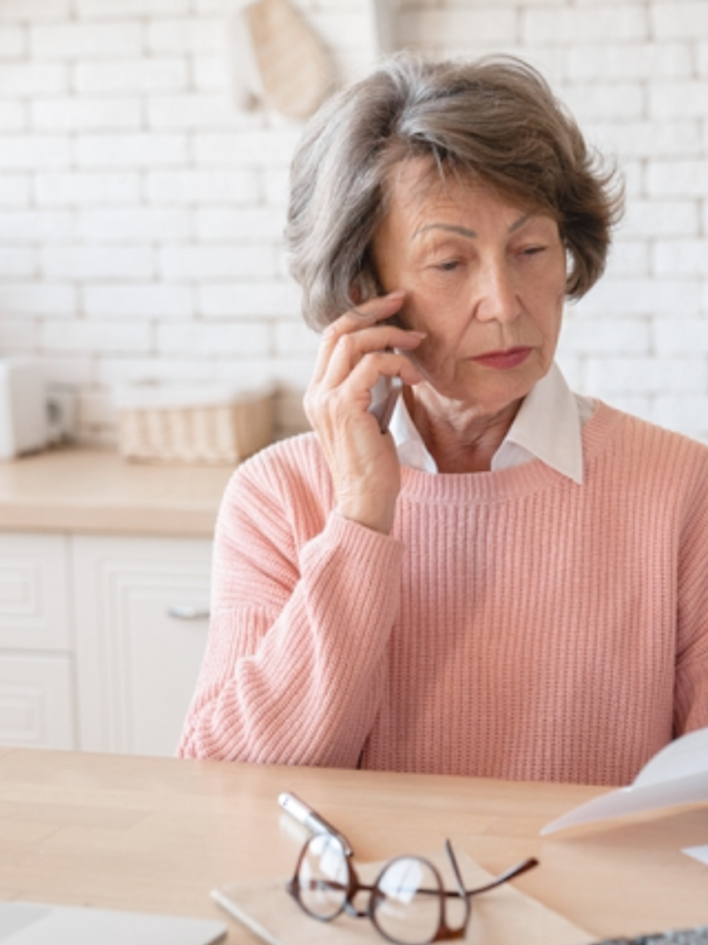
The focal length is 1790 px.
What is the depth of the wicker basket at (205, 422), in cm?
329.7
